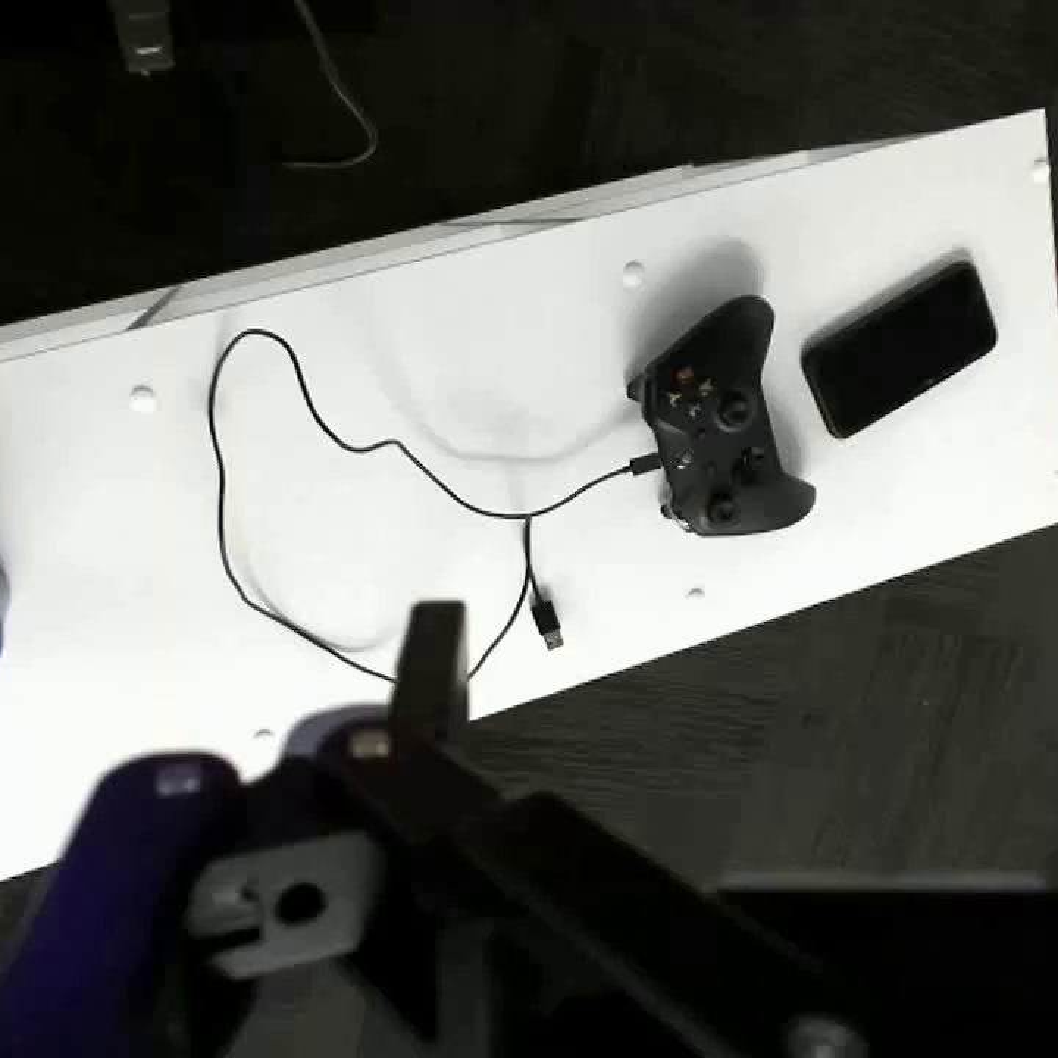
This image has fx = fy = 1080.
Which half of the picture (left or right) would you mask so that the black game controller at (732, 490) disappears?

Right.

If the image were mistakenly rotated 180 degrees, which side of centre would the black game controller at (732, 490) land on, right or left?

Left.

